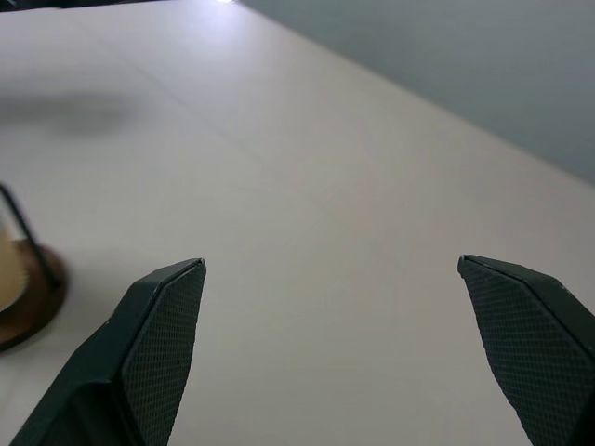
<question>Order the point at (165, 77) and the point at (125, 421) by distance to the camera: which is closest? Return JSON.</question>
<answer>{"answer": "point at (125, 421)"}</answer>
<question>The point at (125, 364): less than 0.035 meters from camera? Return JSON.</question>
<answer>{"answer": false}</answer>
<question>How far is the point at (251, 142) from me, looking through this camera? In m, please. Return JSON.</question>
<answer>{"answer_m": 0.487}</answer>
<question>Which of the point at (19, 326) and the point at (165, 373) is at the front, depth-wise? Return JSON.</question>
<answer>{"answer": "point at (165, 373)"}</answer>
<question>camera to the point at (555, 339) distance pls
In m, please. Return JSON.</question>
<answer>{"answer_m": 0.066}</answer>
